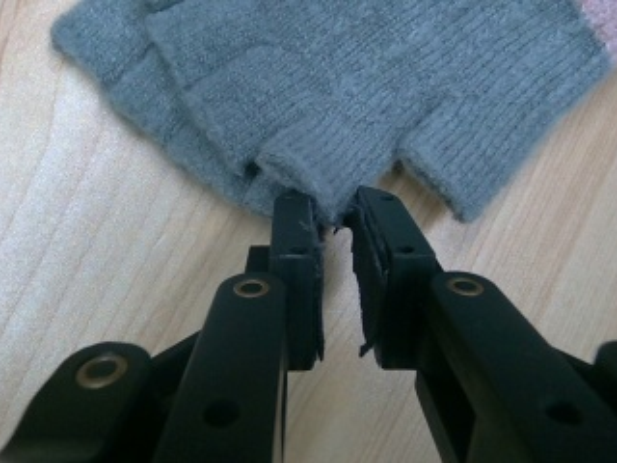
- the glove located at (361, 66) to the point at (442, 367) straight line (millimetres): 84
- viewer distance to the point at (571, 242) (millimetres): 131
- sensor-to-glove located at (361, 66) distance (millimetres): 118
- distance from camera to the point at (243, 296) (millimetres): 71
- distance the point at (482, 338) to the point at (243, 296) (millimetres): 38
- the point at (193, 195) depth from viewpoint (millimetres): 118
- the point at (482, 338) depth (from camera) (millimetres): 59
